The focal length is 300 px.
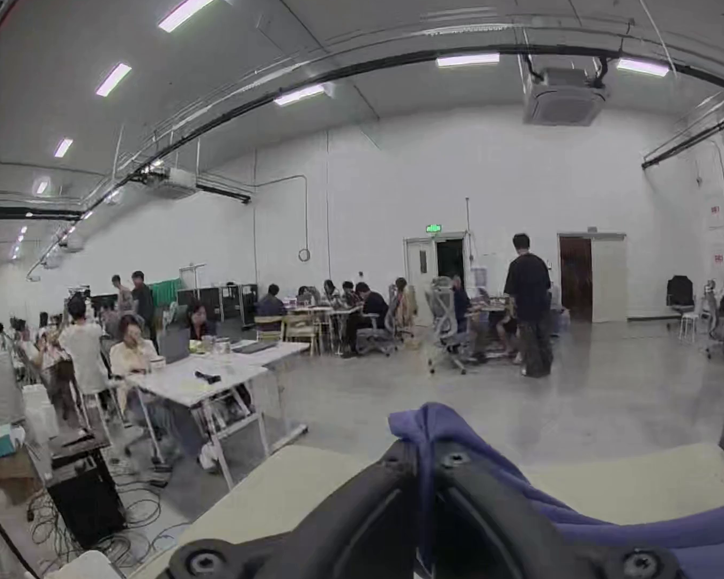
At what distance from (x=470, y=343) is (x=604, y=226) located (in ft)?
15.628

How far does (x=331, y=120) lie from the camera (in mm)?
7123

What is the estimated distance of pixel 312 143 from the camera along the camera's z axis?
784.5cm

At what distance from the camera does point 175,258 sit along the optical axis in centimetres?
1001.7

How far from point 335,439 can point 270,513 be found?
4.788ft

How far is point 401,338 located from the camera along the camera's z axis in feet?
18.132

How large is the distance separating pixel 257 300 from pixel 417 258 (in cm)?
472.4

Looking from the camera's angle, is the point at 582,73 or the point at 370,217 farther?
the point at 370,217

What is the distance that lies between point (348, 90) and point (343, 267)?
4160mm

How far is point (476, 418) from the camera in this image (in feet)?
7.554

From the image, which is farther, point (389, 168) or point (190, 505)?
point (389, 168)

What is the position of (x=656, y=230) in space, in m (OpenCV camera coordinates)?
(6.635, -1.535, 4.679)

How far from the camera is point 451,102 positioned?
6196 millimetres

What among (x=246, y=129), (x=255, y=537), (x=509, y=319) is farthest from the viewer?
(x=246, y=129)

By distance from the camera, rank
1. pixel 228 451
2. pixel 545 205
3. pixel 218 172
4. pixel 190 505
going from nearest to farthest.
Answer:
pixel 190 505, pixel 228 451, pixel 545 205, pixel 218 172

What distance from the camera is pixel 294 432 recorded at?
2.238 m

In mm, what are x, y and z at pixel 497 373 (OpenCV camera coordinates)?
(1636, 1028, 3365)

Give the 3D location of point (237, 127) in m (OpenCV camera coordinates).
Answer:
(-3.337, -4.111, 6.862)

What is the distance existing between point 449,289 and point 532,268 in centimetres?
101.7

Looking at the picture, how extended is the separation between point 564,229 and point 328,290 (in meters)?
5.337

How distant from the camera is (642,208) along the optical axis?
4789 mm

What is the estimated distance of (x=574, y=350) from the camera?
12.509 feet

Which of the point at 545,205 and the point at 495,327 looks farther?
the point at 545,205
